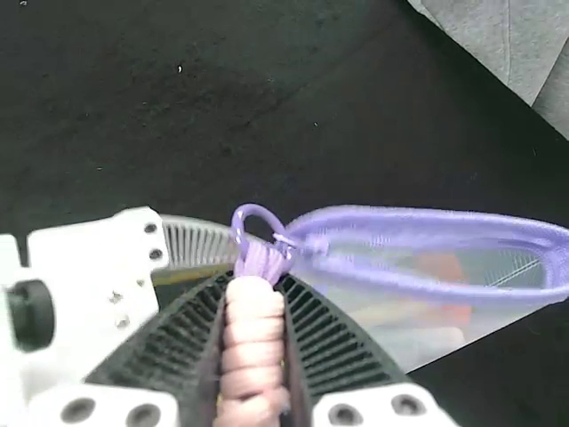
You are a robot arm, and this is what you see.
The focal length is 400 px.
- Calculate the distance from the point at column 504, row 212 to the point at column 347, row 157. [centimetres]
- 15.5 centimetres
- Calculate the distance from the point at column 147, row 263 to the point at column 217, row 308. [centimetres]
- 5.4 centimetres
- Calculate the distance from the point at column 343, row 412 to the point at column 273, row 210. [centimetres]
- 29.4 centimetres
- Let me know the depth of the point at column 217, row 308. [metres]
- 0.109 metres
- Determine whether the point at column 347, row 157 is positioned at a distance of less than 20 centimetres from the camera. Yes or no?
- no
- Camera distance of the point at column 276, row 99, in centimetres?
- 40.3 centimetres
